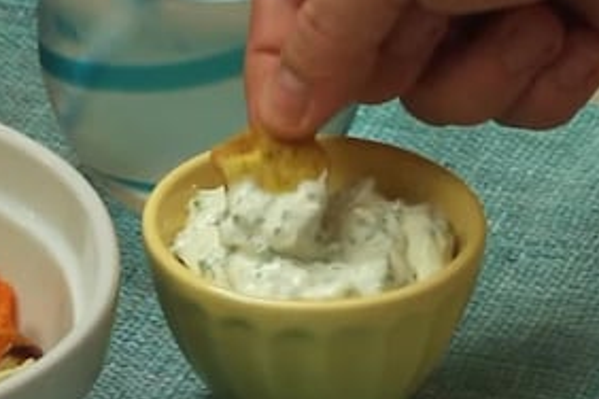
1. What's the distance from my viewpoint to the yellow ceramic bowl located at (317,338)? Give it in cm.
103.2
